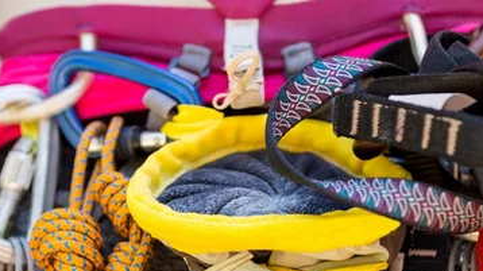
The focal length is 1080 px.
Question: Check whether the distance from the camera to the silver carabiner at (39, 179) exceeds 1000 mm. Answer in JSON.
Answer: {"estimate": false}

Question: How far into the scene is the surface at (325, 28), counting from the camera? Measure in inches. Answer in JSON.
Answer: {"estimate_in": 26.3}

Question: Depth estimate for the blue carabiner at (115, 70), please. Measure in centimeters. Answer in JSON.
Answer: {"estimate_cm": 64.7}

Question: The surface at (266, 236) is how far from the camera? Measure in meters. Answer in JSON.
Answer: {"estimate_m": 0.541}

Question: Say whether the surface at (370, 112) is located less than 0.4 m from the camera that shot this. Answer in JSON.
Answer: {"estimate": false}

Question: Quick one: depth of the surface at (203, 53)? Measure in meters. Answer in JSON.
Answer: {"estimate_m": 0.665}

